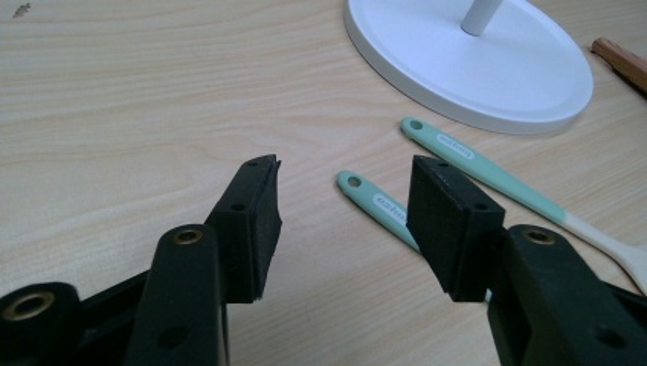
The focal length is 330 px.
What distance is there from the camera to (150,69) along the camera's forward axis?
0.192m

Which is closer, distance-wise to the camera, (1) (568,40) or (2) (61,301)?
(2) (61,301)

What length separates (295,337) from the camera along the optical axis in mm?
130

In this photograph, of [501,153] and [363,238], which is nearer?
[363,238]

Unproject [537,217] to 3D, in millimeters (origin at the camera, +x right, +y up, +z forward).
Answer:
(123, -20, 189)

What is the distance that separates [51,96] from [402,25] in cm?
23.0

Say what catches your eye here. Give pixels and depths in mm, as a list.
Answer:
- teal spatula (489, 179): 190 mm
- pastry brush (374, 205): 163 mm

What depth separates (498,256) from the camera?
77mm

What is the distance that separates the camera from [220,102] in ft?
0.618

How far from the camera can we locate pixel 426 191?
9.7 centimetres

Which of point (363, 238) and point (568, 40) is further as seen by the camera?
point (568, 40)

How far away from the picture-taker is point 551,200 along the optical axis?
189mm

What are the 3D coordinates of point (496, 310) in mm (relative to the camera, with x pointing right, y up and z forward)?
(39, -28, 74)

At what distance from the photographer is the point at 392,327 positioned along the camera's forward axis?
13.9cm

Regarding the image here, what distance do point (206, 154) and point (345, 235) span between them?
81mm

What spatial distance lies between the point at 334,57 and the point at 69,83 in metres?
0.158

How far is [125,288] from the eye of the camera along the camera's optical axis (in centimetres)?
6.9

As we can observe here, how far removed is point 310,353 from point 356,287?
0.033 m
